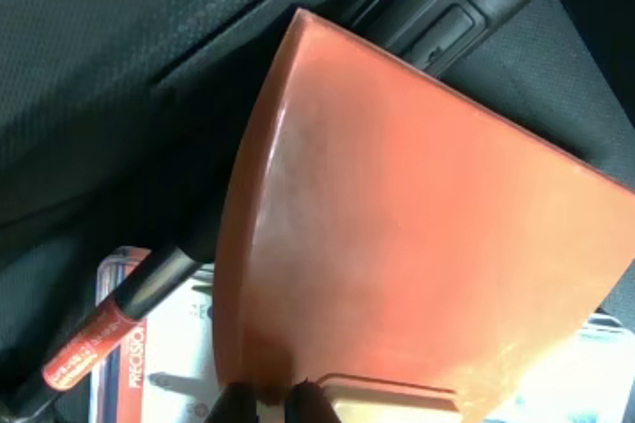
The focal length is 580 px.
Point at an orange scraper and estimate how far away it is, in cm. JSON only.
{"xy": [430, 243], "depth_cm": 9.1}
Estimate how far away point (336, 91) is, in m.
0.076
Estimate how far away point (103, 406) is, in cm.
15.5
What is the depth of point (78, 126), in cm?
7.8
